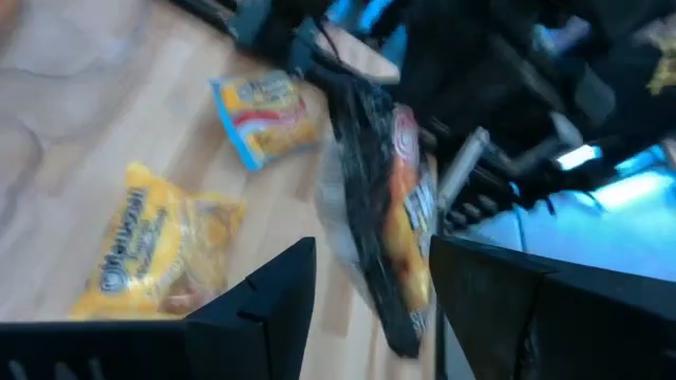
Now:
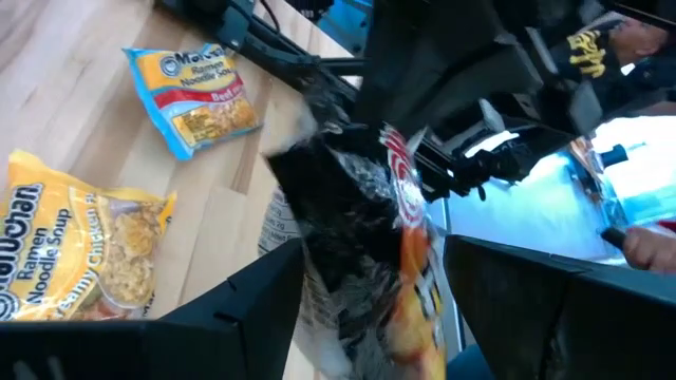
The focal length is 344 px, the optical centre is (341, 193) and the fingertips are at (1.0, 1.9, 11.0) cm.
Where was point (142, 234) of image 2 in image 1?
[219, 230]
